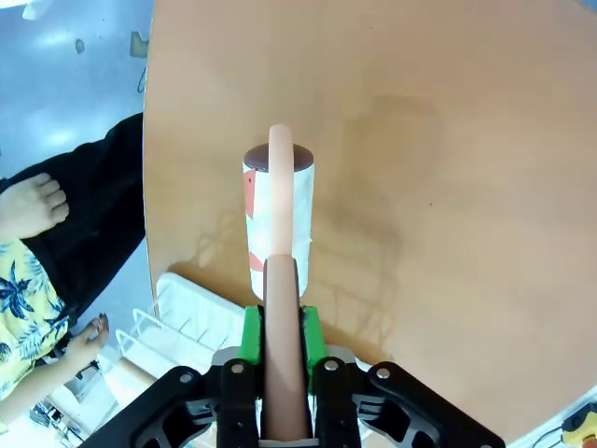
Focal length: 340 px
the depth at the spot at pixel x=416, y=76?
A. 41.4cm B. 19.8cm C. 9.4cm
B. 19.8cm
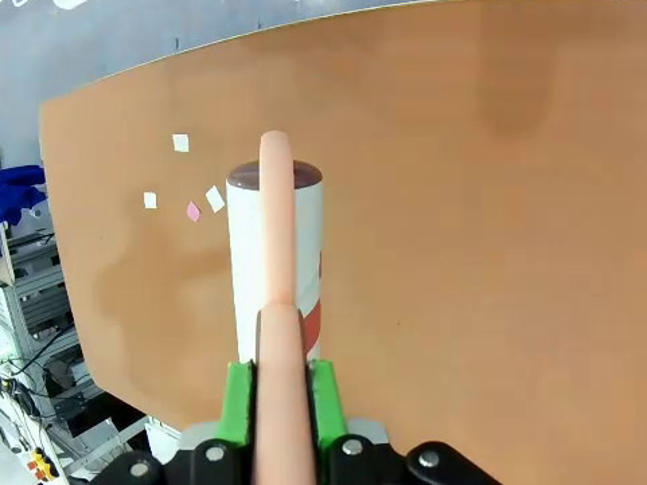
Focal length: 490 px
the depth at the scraps near x=194, y=212?
A. 119.4cm B. 235.7cm C. 30.6cm D. 60.5cm
D. 60.5cm
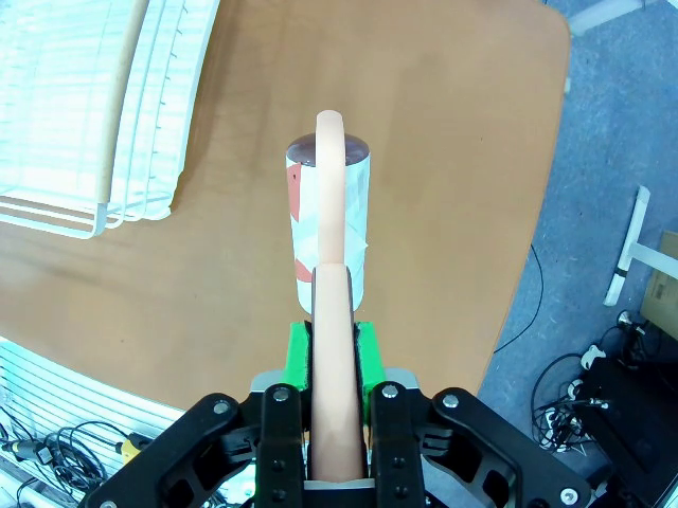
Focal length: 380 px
the depth at the table near x=445, y=191?
A. 39.6cm B. 227.4cm C. 70.9cm D. 126.9cm
A. 39.6cm
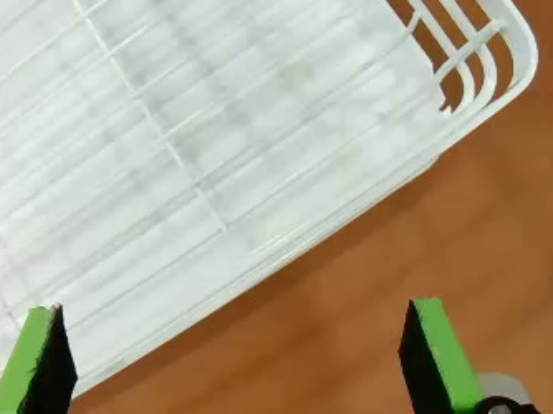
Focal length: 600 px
the depth at the spot at pixel x=542, y=378?
A. 29.3cm B. 15.2cm
A. 29.3cm
